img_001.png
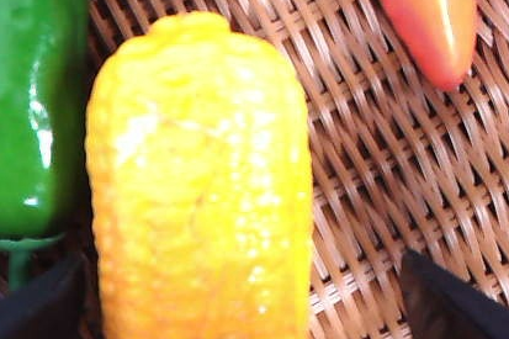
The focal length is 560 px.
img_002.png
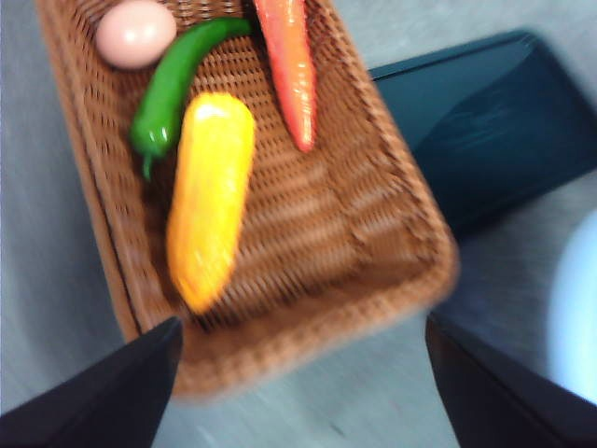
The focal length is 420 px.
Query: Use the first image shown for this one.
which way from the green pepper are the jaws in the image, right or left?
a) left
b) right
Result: b
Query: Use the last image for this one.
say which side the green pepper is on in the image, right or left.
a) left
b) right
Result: a
